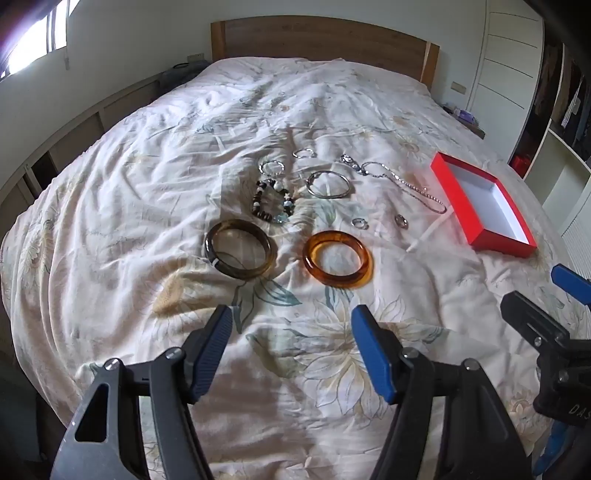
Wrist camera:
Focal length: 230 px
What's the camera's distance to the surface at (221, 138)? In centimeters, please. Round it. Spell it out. Thirty-nine centimetres
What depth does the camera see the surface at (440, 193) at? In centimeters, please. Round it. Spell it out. Thirty-five centimetres
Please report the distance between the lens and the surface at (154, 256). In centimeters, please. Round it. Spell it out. Twenty-two centimetres
